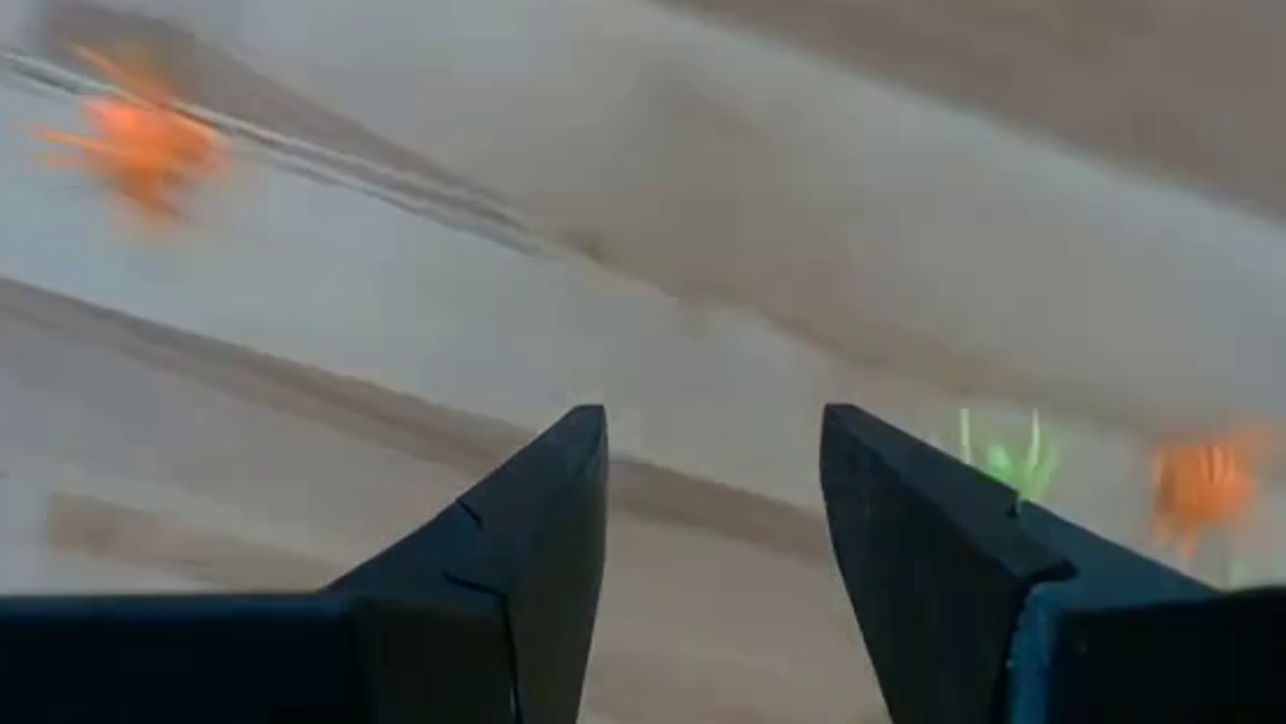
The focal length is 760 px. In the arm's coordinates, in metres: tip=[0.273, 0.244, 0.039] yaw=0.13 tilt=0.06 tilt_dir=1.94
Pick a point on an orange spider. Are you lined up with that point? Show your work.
Orange spider: pixel (154, 151)
Where the gripper would land: (706, 321)
Error right in the image ≈ -0.108 m
Error up in the image ≈ 0.035 m
Image right, in the arm's axes = (cos(yaw), sin(yaw)) = (cos(0.13), sin(0.13)) = (0.992, 0.130)
Image up, in the arm's axes = (-sin(yaw), cos(yaw)) = (-0.130, 0.992)
Move = error right × image right + error up × image up = -0.108 × (0.992, 0.130) + 0.035 × (-0.130, 0.992) = (-0.112, 0.021) m
Target = tip + move = (0.273, 0.244) + (-0.112, 0.021) = (0.161, 0.265) m
Distance to move = √((-0.112)² + 0.021²) = 0.114 m
Lined up (within 0.02 m)? 0.114 ≥ 0.02, so no
